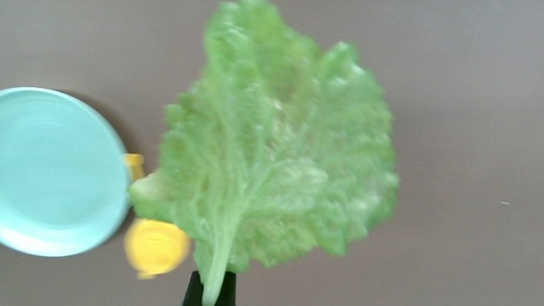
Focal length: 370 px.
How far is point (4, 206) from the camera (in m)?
0.438
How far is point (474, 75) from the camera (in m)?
0.410
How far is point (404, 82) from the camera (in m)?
0.412
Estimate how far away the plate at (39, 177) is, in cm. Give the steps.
Physical size ≈ 19.6 cm
Opposite edges: (38, 88), (38, 254)
Apparent size = 254 - 88 = 166 px
Distance = focal length × physical size / apparent size = 370 × 19.6 / 166 = 43.7 cm
